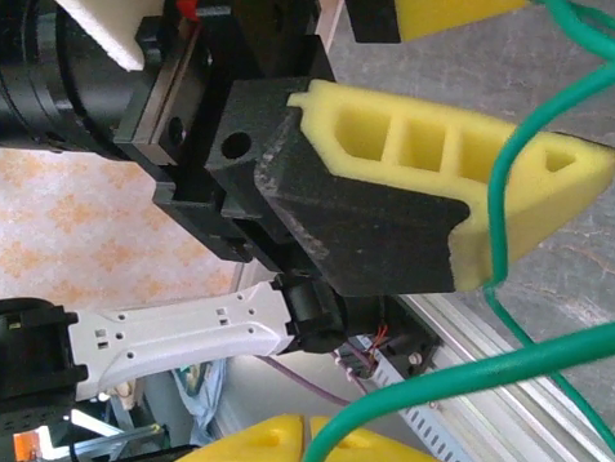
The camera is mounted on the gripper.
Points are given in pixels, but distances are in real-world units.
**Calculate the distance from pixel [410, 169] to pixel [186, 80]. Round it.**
2 inches

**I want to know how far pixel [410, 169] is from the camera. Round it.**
4 inches

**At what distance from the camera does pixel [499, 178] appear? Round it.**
4 inches

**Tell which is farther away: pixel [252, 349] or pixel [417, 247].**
Pixel [252, 349]

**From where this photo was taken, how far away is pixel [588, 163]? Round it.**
4 inches

